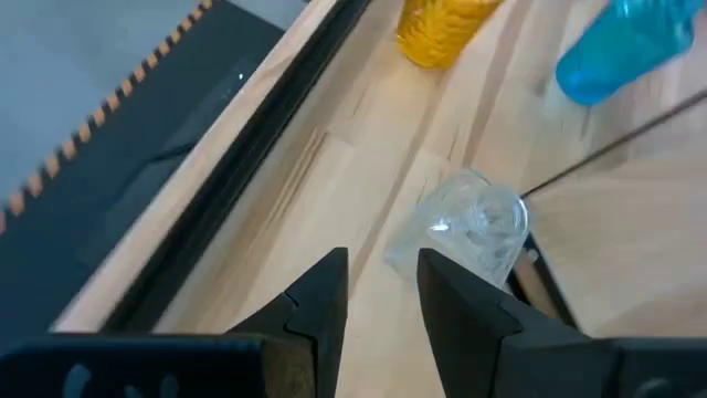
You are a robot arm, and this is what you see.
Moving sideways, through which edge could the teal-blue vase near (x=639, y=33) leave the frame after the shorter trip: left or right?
right
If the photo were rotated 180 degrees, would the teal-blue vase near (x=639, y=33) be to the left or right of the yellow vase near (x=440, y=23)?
left
